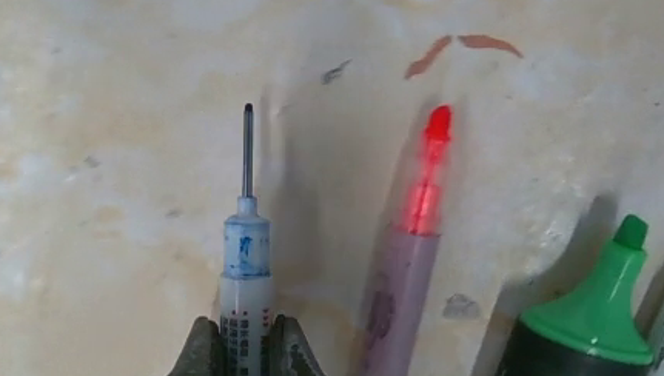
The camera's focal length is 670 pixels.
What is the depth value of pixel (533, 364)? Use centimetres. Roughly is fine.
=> 14
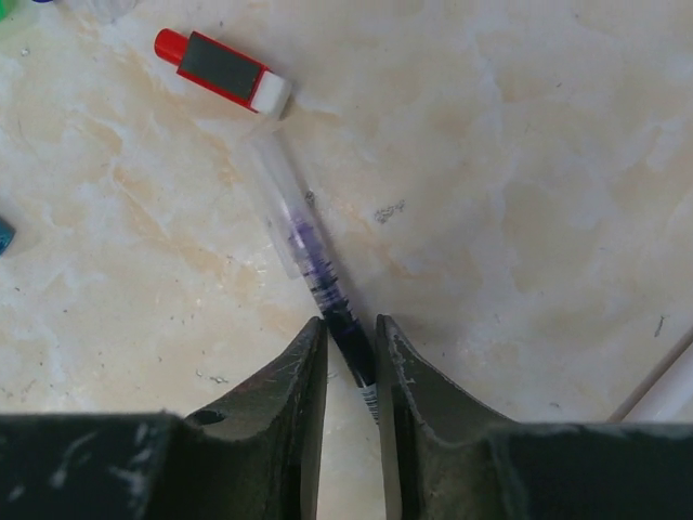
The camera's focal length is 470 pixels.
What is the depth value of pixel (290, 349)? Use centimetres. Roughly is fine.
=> 11
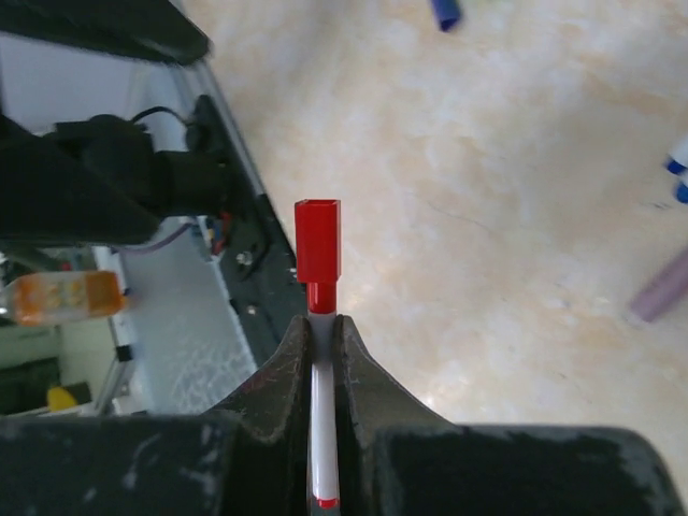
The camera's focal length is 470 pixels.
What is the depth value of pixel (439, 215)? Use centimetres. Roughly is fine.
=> 27
